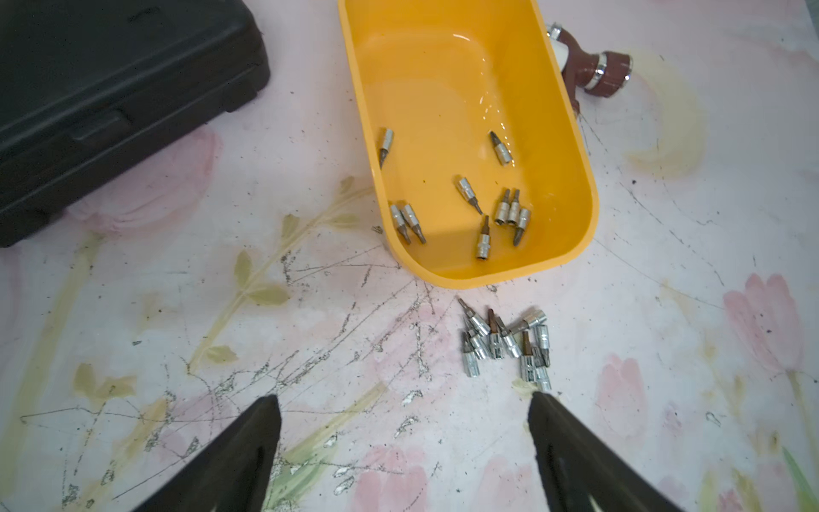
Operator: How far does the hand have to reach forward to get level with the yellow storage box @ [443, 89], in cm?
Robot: Roughly 25.0 cm.
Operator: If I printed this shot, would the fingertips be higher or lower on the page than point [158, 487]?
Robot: The fingertips are higher in the shot.
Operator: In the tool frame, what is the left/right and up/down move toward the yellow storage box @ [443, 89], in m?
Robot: It's 0.038 m right and 0.092 m up.
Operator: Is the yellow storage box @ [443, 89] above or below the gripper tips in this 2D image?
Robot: The yellow storage box @ [443, 89] appears above the gripper tips in the 2D image.
